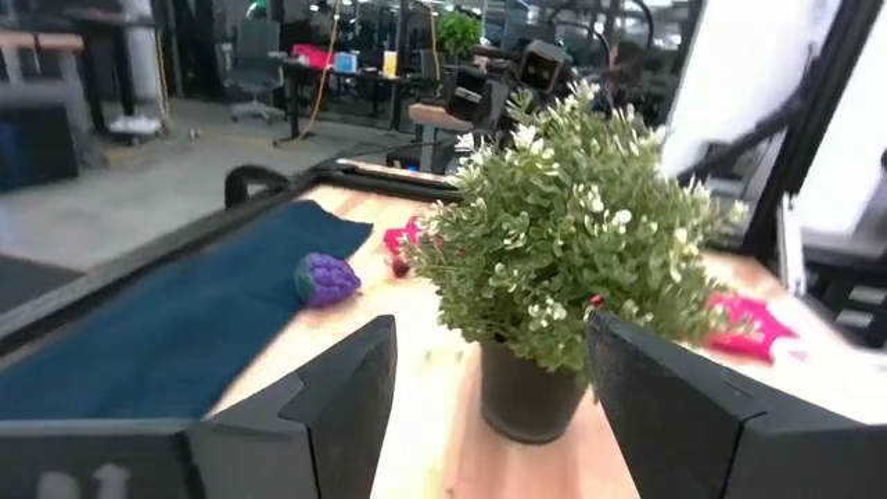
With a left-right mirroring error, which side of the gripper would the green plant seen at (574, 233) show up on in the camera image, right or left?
left
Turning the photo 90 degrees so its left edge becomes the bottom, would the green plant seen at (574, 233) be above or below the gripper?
above
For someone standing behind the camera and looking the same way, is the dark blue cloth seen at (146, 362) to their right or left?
left
